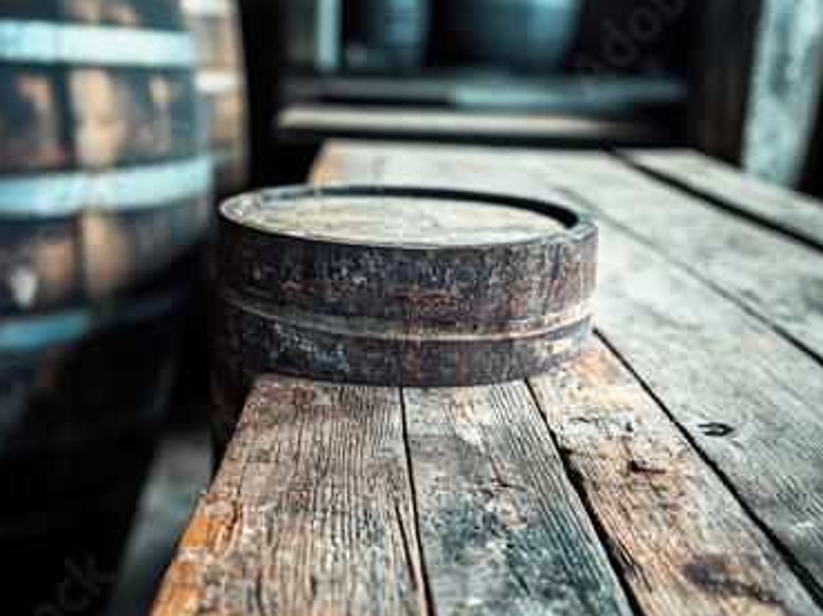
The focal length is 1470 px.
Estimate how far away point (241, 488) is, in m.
1.043
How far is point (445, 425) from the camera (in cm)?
114.8
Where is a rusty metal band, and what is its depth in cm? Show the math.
Position in the image: (408, 328)
Edge pixels: (221, 296), (590, 314)
Size in pixels = √((590 − 221)² + (314 − 296)²) = 369 px
Real size ≈ 30.0 cm
Distance from the camera = focal length × real size ÷ size in pixels = 1470 × 30.0 ÷ 369 = 119.5 cm
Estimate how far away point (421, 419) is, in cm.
115.7
